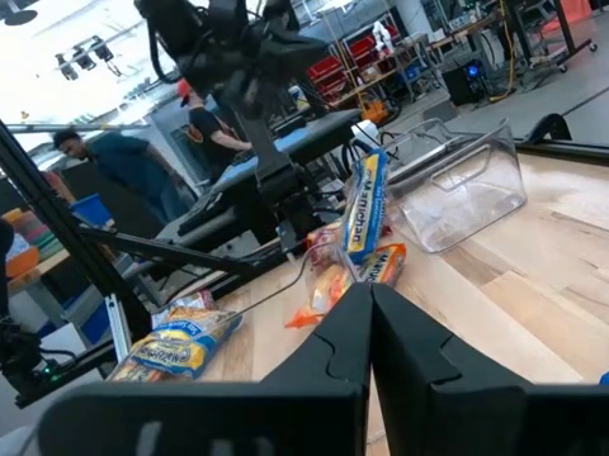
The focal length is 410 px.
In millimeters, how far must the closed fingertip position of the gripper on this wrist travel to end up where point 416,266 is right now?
405

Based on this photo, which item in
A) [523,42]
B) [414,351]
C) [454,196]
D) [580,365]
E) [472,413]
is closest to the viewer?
[472,413]

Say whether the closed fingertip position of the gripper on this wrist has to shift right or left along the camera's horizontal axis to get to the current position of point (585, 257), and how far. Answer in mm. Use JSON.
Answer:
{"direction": "right", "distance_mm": 234}

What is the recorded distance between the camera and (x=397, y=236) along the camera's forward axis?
60.0cm

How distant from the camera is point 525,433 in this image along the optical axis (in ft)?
0.115

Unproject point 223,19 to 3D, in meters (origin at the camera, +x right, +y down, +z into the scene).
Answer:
(-0.097, -0.254, 0.513)

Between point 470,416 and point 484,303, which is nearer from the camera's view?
point 470,416

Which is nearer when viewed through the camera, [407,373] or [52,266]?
[407,373]

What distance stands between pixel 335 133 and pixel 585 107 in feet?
9.341

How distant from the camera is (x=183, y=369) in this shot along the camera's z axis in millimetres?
539

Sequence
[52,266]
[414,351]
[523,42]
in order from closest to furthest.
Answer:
1. [414,351]
2. [52,266]
3. [523,42]

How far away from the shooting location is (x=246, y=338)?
558 mm

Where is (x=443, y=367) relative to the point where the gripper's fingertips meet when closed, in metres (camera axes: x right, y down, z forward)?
(0.004, 0.001, -0.046)

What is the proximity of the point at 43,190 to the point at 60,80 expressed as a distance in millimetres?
4477

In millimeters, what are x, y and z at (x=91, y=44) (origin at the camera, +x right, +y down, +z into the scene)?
(-2173, -1882, 4379)

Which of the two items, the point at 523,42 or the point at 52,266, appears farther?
the point at 523,42

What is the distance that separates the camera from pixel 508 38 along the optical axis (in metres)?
4.465

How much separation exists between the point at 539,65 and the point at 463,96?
33.32 inches

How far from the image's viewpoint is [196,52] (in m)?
0.543

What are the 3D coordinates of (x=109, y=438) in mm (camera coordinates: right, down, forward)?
(-17, 19, 38)

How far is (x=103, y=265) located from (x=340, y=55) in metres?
4.578

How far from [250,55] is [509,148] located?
335 mm

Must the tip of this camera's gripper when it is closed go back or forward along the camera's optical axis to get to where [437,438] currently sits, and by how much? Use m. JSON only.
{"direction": "back", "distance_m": 0.052}

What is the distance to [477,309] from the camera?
1.205 ft

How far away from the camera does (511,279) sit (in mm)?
379

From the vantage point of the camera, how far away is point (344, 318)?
82 millimetres

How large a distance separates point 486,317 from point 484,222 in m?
0.177
